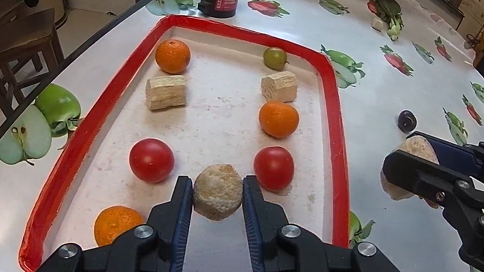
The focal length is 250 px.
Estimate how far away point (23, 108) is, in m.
0.179
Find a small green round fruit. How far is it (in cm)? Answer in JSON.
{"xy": [275, 57], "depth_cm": 27.7}
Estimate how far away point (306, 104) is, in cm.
26.0
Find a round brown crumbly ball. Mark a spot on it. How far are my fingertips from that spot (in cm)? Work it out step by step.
Where the fingertips would meet: at (215, 184), depth ≈ 13.1 cm
Round brown crumbly ball: at (218, 185), depth ≈ 11.3 cm
Forward = object depth − fingertip depth = 11.3 − 13.1 = -1.8 cm
Right of the fingertips ≈ 0.1 cm
Down from the fingertips ≈ -0.4 cm
Straight-line distance = √(forward² + right² + down²) = √((-1.8)² + 0.1² + (-0.4)²) = 1.8 cm
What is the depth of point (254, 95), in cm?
25.6
